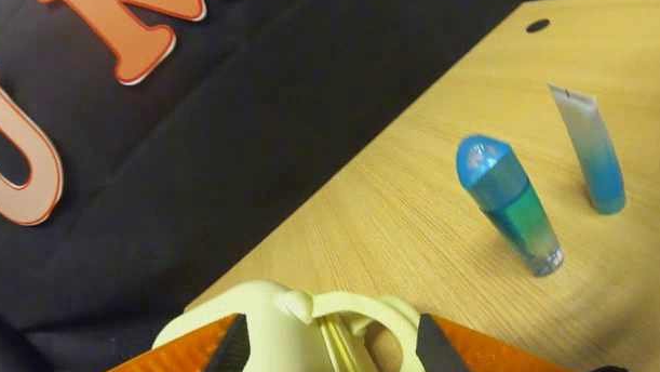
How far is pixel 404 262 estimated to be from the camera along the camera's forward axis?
1.280ft

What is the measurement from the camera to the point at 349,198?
599 mm

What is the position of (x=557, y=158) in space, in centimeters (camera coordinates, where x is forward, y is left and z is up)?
(30.9, -24.2, 3.0)

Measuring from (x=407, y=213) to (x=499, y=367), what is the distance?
370mm

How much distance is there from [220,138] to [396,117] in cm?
35.3

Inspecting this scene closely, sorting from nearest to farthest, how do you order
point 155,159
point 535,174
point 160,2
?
1. point 535,174
2. point 160,2
3. point 155,159

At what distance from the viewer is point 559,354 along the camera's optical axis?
177 mm

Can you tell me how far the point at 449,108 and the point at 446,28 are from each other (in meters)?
0.224

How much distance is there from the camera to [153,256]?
66.4 cm

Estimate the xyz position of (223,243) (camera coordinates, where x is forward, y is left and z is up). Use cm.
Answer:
(70.4, 22.7, -14.2)

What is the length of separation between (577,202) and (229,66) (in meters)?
0.559

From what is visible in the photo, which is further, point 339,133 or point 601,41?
point 339,133

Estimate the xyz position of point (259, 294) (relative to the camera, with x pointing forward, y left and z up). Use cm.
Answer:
(28.1, 6.0, -10.7)

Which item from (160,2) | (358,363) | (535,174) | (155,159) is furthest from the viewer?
(155,159)

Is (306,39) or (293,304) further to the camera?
(306,39)

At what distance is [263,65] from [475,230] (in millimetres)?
463

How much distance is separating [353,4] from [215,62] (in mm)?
275

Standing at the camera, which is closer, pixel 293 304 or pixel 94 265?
pixel 293 304

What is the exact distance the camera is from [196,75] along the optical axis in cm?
53.8

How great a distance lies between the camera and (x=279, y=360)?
210 millimetres

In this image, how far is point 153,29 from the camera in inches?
18.59

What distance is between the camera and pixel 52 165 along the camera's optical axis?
1.668 ft

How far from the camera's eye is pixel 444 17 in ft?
1.981
